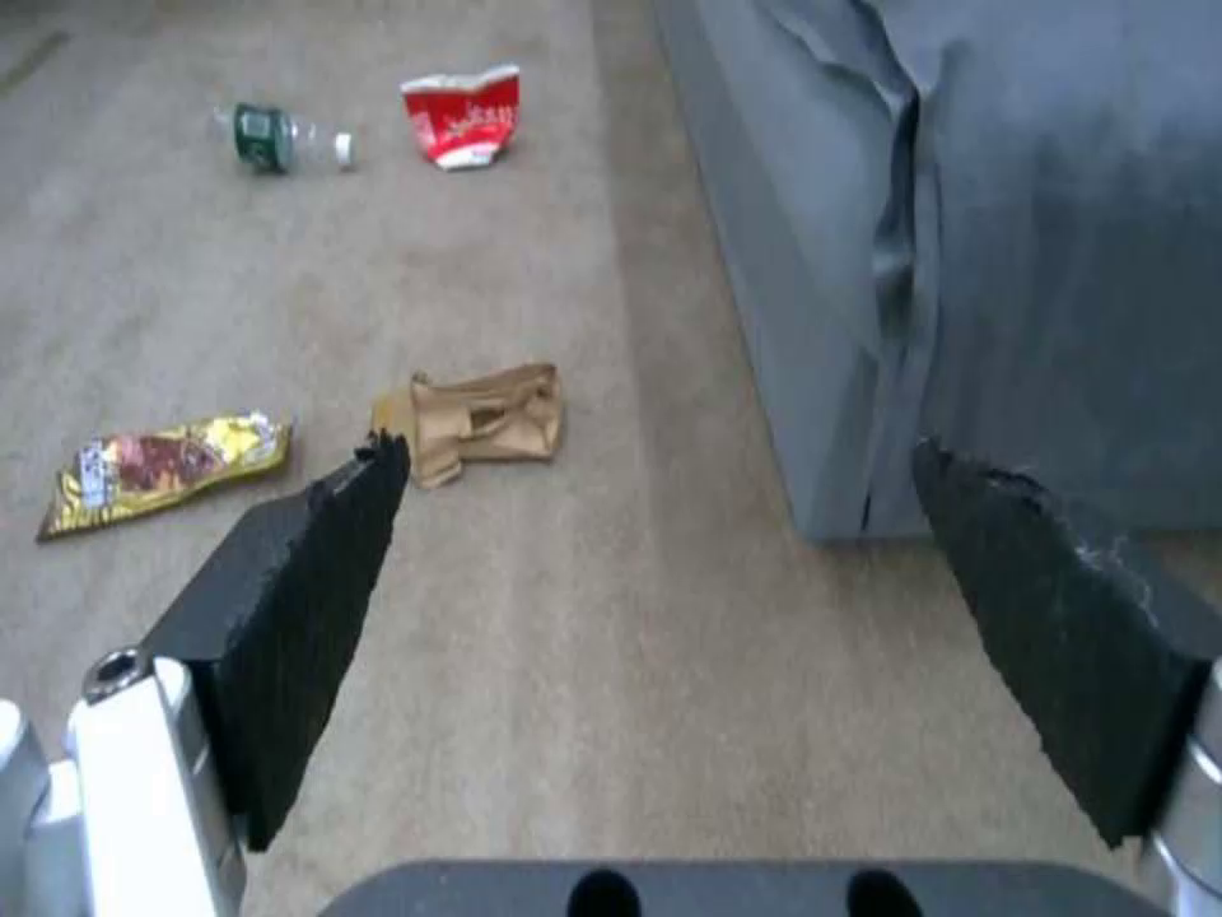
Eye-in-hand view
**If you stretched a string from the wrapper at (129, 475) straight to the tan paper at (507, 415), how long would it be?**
33.9 centimetres

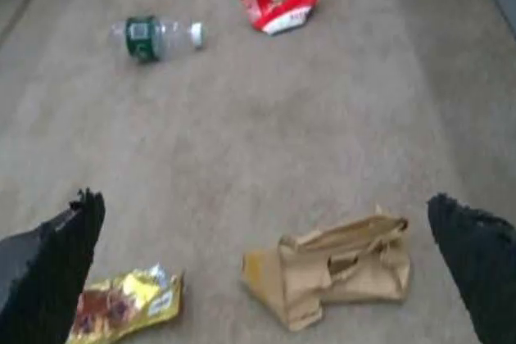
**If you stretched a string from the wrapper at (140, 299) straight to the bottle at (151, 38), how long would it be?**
43.0 centimetres

